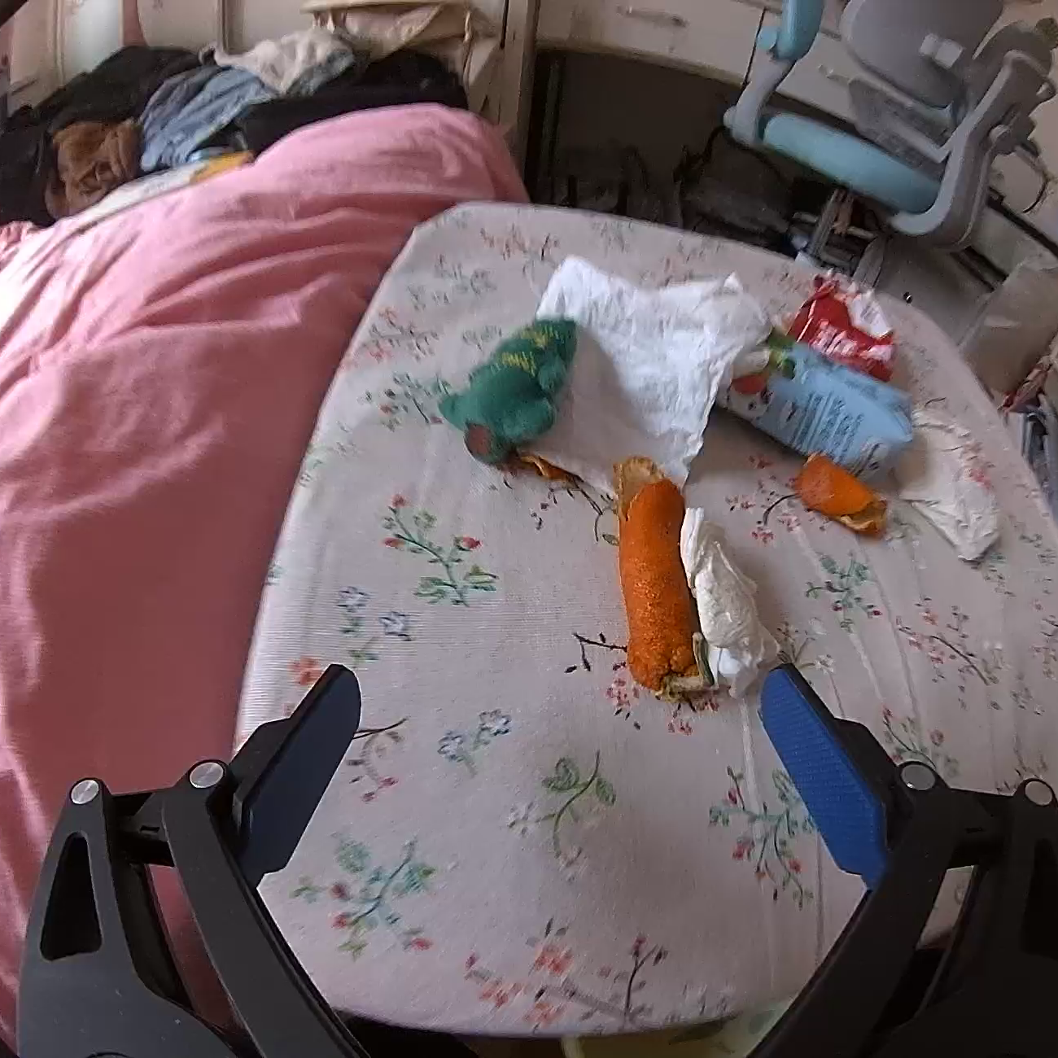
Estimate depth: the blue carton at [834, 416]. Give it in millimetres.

Looks like 209 mm.

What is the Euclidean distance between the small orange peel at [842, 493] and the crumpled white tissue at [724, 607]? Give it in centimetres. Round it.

Approximately 10 cm.

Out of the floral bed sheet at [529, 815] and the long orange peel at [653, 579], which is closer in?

The floral bed sheet, by the look of it.

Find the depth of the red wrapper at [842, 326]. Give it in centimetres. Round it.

That's 28 cm.

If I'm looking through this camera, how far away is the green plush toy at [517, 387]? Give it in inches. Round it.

Somewhere near 7 in.

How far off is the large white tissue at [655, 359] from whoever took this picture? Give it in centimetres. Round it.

Looks like 20 cm.

